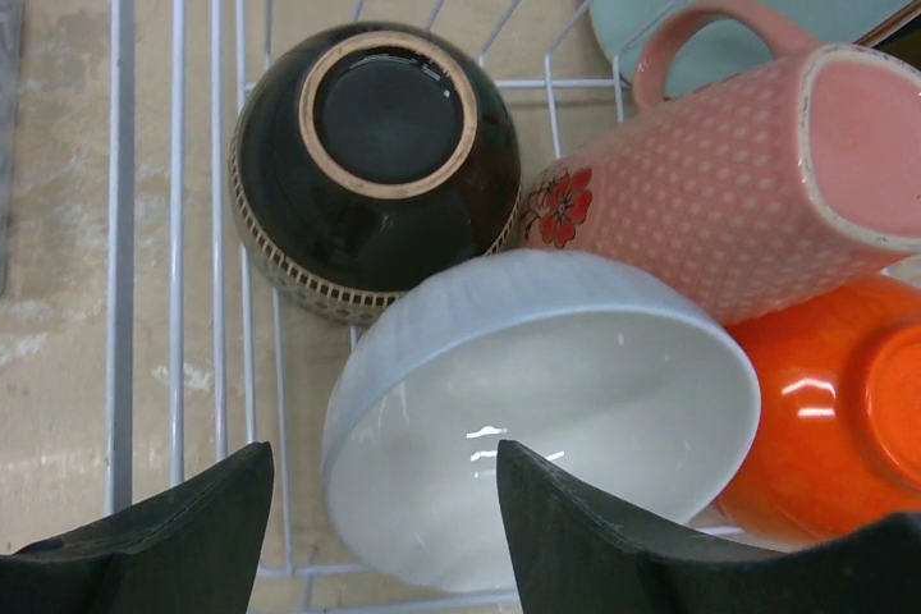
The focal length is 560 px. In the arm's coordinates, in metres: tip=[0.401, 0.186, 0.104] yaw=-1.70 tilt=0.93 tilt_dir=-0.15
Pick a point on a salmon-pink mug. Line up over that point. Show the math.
Salmon-pink mug: pixel (746, 192)
Spot straight below the gripper: (379, 450)
Offset right in the image: about 0.088 m
Offset up in the image: about 0.062 m
Image right, in the arm's axes = (cos(yaw), sin(yaw)) = (cos(-1.70), sin(-1.70)) = (-0.129, -0.992)
Image up, in the arm's axes = (-sin(yaw), cos(yaw)) = (0.992, -0.129)
Move = offset right * image right + offset up * image up = 0.088 * (-0.129, -0.992) + 0.062 * (0.992, -0.129) = (0.050, -0.095) m
Target = tip + move = (0.401, 0.186) + (0.050, -0.095) = (0.451, 0.091) m
Length of the move = sqrt(0.050^2 + (-0.095)^2) = 0.107 m
Lined up before the move (within 0.02 m)? 0.107 >= 0.02, so no
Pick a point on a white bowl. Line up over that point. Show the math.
White bowl: pixel (610, 380)
Spot straight below the gripper: (379, 450)
Offset right in the image: about 0.064 m
Offset up in the image: about 0.019 m
Image right, in the arm's axes = (cos(yaw), sin(yaw)) = (cos(-1.70), sin(-1.70)) = (-0.129, -0.992)
Image up, in the arm's axes = (-sin(yaw), cos(yaw)) = (0.992, -0.129)
Move = offset right * image right + offset up * image up = 0.064 * (-0.129, -0.992) + 0.019 * (0.992, -0.129) = (0.011, -0.066) m
Target = tip + move = (0.401, 0.186) + (0.011, -0.066) = (0.412, 0.120) m
Length of the move = sqrt(0.011^2 + (-0.066)^2) = 0.067 m
Lined up before the move (within 0.02 m)? 0.067 >= 0.02, so no
